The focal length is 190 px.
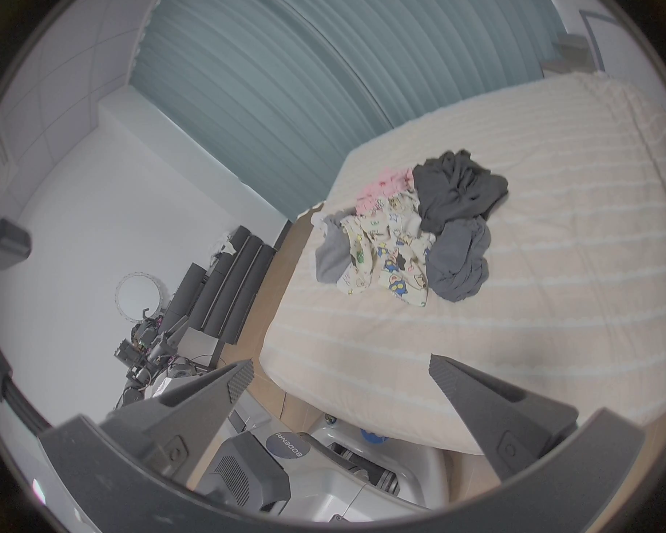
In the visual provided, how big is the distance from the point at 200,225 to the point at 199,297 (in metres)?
0.88

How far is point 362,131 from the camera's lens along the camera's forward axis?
133.7 cm

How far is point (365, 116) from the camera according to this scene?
1205mm

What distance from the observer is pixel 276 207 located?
7.629 feet

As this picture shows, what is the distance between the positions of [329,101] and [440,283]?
158.5cm

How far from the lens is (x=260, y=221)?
218.0 centimetres

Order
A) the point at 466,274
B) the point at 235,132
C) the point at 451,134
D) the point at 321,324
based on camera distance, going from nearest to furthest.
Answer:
the point at 466,274
the point at 321,324
the point at 451,134
the point at 235,132

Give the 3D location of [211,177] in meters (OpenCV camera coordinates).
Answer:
(-1.348, -0.985, 1.750)

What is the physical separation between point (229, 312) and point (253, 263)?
1.948ft

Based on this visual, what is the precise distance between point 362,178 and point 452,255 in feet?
2.30

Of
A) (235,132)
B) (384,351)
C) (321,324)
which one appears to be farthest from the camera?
(235,132)

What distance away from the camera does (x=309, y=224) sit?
7.012ft

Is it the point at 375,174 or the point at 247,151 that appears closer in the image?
the point at 375,174

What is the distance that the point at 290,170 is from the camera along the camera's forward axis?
1865mm

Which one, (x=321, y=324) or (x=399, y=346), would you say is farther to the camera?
(x=321, y=324)

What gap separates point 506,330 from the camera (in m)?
0.23

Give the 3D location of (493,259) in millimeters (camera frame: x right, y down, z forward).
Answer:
(317, -13, 302)

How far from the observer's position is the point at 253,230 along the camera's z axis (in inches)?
82.85

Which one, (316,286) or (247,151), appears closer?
(316,286)

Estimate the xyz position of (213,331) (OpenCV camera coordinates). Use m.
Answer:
(-1.134, 0.611, 1.560)

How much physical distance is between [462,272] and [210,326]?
1948 millimetres

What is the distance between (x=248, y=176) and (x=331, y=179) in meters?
0.98

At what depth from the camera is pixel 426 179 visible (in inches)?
16.42
